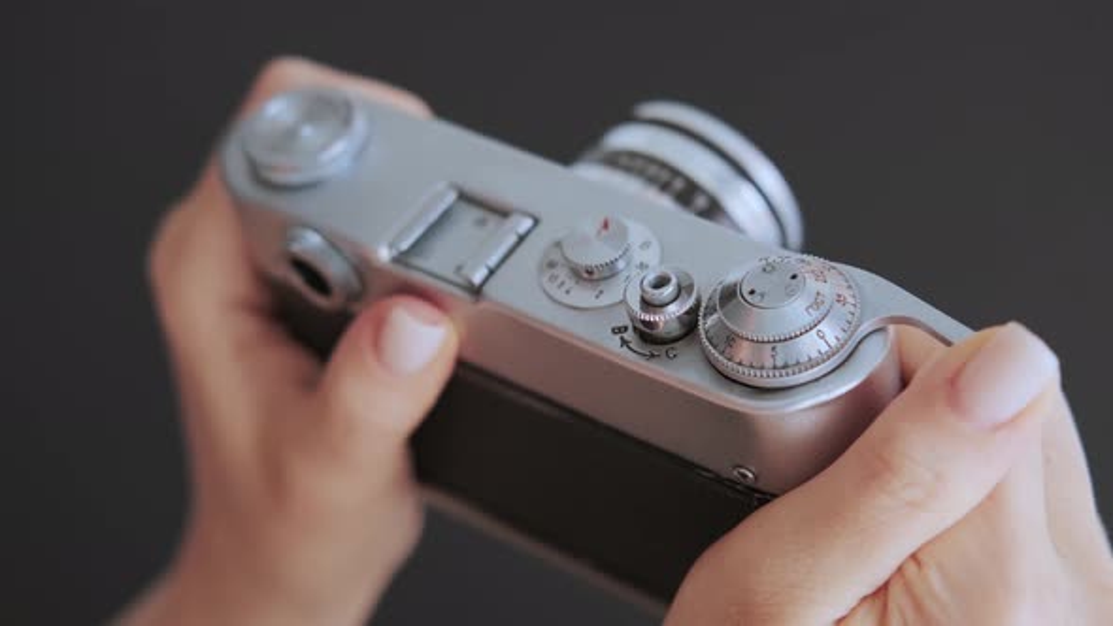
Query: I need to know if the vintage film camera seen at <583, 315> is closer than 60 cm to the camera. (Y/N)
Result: Y
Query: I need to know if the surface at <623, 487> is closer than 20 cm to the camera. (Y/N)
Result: N
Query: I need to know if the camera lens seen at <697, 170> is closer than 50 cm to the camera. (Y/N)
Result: Y
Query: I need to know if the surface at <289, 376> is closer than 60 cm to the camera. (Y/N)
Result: Y
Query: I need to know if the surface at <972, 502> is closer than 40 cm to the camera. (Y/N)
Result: Y
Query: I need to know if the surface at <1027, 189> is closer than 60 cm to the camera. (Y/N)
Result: Y
